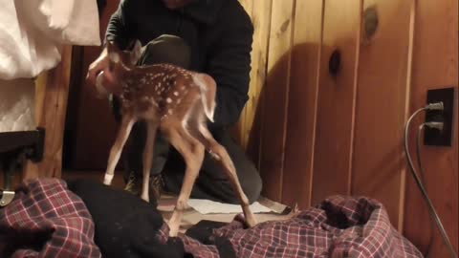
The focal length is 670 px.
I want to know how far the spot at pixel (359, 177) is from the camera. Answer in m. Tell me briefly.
Maybe 1.88 meters.
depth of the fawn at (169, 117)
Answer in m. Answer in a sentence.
I'd say 1.65 meters.
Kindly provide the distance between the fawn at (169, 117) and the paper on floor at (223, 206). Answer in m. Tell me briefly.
Around 0.43 meters, point to point.
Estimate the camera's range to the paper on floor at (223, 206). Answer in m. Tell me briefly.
Roughly 1.97 meters.
